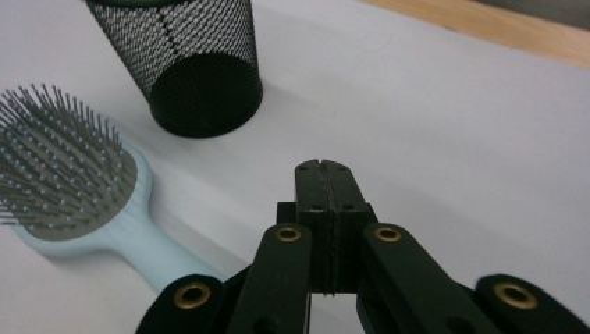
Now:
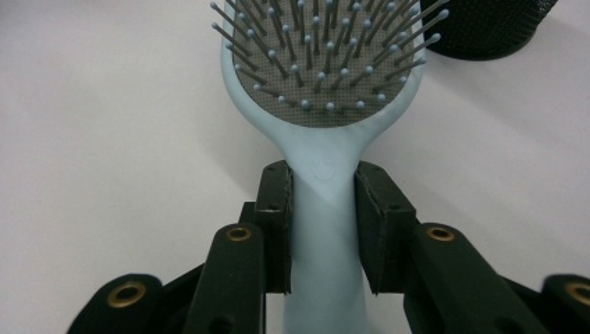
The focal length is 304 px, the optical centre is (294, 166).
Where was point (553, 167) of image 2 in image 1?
[258, 227]
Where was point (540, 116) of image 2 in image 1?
[255, 180]
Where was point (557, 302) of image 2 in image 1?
on the gripper
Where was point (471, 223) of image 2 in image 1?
hidden
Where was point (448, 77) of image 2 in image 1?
[184, 158]
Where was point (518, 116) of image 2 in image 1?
[237, 184]
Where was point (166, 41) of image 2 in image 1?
out of view
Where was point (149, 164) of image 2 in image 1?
out of view
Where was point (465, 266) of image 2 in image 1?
on the gripper
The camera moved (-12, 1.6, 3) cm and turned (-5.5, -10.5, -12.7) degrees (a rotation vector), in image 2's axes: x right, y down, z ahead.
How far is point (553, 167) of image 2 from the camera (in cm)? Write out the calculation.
In image 1: (258, 227)
Lens distortion: small
Corrected for the turn = (258, 227) rotated by (5.5, 10.5, 12.7) degrees = (305, 194)
Disparity in x = 305 - 553 = -248 px
Pixels from centre = 305 - 294 = 11 px
Depth = (focal length · move right - pixels from centre · move ahead) / disparity = (304 · (-12) - 11 · 3) / (-248) = (-3648 - 33) / (-248) = -3681 / (-248) = 14.8 cm
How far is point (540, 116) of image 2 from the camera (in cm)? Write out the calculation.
In image 1: (255, 180)
Lens distortion: small
Corrected for the turn = (255, 180) rotated by (5.5, 10.5, 12.7) degrees = (312, 148)
Disparity in x = 312 - 540 = -228 px
Pixels from centre = 312 - 294 = 18 px
Depth = (focal length · move right - pixels from centre · move ahead) / disparity = (304 · (-12) - 18 · 3) / (-228) = (-3648 - 54) / (-228) = -3702 / (-228) = 16.2 cm
